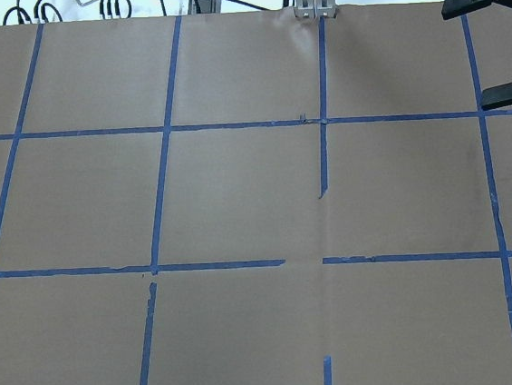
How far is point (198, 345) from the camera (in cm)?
84.1
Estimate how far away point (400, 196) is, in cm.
91.7
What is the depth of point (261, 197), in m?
0.935
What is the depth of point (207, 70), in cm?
103.8
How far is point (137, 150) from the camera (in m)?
0.983
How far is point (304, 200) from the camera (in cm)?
92.6
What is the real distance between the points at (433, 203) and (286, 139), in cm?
24.7
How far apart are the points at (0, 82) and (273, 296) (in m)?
0.606
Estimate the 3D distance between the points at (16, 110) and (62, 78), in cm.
8.9
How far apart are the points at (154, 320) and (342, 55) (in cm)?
52.4
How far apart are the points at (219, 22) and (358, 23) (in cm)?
23.8
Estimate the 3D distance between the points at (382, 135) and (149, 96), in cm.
38.5
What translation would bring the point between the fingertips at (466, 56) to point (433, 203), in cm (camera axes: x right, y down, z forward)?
4.9, 7.8, 39.3
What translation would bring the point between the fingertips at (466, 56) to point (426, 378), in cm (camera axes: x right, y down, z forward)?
2.0, 31.1, 28.8
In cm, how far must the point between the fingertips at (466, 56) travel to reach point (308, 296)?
42.6
